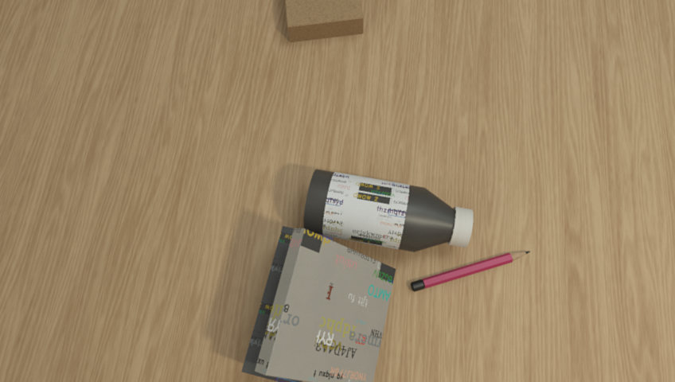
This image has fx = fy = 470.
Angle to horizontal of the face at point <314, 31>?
90°.
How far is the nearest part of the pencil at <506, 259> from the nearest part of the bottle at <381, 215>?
1.8 centimetres.
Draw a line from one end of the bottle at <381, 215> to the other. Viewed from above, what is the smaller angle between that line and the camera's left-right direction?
11°.
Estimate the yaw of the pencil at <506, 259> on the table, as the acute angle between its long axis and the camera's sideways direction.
16°.
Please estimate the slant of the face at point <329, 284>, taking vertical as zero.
41°.
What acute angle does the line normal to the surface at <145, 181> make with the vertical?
0°.
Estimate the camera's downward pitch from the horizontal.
72°.
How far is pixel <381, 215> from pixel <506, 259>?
11.2 centimetres.
